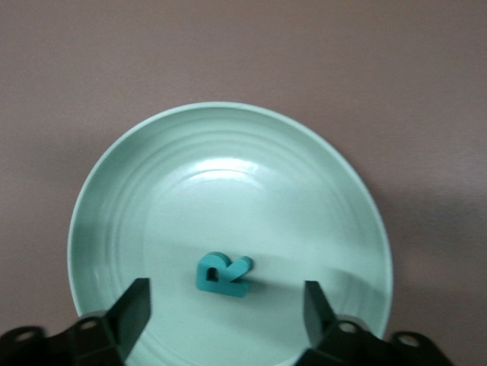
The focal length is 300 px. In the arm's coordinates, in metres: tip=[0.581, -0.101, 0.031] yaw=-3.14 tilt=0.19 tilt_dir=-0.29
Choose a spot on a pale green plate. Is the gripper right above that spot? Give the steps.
Pale green plate: pixel (228, 183)
Spot straight below the gripper: (236, 283)
Offset right in the picture ≈ -0.005 m
Offset up in the picture ≈ 0.063 m
Picture right, in the arm's axes = (cos(yaw), sin(yaw)) = (cos(-3.14), sin(-3.14)) = (-1.000, -0.002)
Picture up, in the arm's axes = (-sin(yaw), cos(yaw)) = (0.002, -1.000)
Move = offset right × picture right + offset up × picture up = -0.005 × (-1.000, -0.002) + 0.063 × (0.002, -1.000) = (0.005, -0.063) m
Goal = tip + move = (0.581, -0.101) + (0.005, -0.063) = (0.586, -0.164) m
Length of the move = √(0.005² + (-0.063)²) = 0.063 m
Lined up (within 0.02 m)? 0.063 ≥ 0.02, so no
